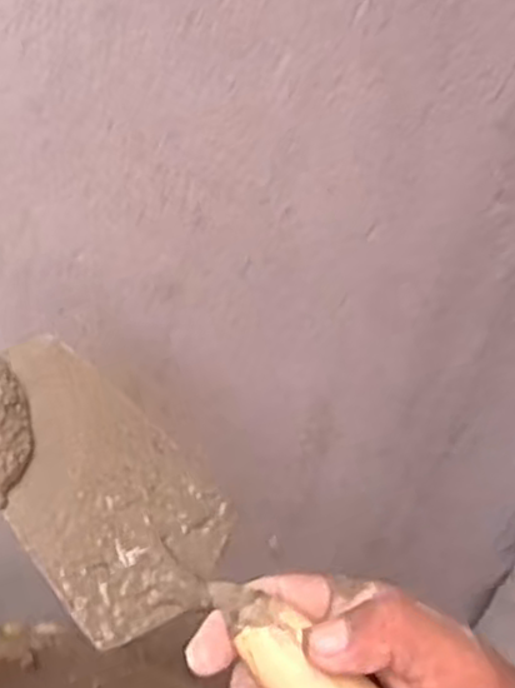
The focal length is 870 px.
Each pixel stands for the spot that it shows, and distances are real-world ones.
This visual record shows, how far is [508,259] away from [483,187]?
66 millimetres

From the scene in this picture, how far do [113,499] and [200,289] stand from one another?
175mm

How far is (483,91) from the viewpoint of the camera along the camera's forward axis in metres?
0.456

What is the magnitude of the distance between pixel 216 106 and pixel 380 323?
21.7 centimetres

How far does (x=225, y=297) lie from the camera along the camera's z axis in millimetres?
544

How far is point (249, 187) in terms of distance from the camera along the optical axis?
47.8 centimetres

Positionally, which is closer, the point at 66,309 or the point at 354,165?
the point at 354,165

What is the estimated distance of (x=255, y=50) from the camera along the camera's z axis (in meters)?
0.412

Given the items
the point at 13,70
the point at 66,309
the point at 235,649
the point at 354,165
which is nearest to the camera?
the point at 235,649

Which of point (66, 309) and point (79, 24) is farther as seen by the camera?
point (66, 309)

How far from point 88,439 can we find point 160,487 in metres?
0.041

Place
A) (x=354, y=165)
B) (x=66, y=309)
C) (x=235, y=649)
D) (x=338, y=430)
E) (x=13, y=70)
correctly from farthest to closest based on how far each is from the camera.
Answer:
(x=338, y=430) → (x=66, y=309) → (x=354, y=165) → (x=13, y=70) → (x=235, y=649)

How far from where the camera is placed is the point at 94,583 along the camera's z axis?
0.380m

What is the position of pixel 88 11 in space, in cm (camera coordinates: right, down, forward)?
(-7.7, -15.1, 38.1)

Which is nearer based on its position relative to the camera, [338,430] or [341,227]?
[341,227]

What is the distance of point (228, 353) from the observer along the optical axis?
584mm

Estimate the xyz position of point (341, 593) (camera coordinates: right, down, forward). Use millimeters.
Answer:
(34, 102, 369)

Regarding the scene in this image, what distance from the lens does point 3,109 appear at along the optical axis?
1.342 feet

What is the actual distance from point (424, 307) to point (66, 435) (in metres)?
0.276

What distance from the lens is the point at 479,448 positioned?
72.7 centimetres

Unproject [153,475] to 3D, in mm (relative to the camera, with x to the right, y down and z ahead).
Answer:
(-50, 61, 409)

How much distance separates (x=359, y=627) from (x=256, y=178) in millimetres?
245

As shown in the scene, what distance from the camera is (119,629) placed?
376mm
